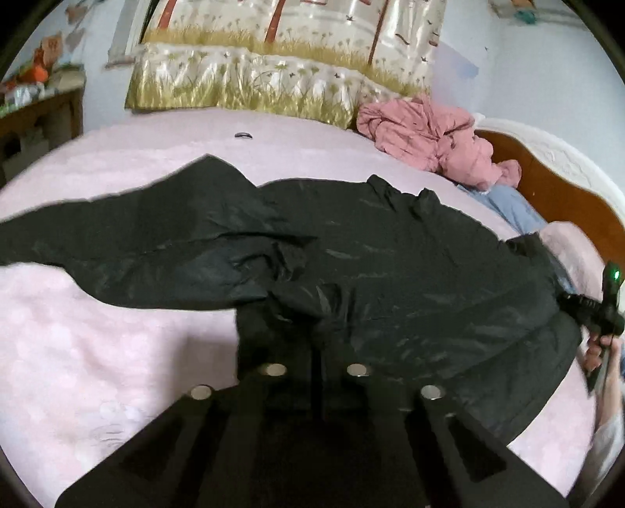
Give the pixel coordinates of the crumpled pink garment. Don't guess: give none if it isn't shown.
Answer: 426,133
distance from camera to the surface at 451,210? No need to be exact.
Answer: 17 in from the camera.
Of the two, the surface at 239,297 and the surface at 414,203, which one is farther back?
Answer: The surface at 414,203 is the farther one.
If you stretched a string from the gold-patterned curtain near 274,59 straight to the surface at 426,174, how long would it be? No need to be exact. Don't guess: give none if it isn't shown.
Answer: Estimated: 34 in.
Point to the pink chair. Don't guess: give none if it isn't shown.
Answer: none
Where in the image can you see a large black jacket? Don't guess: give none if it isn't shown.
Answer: 391,266
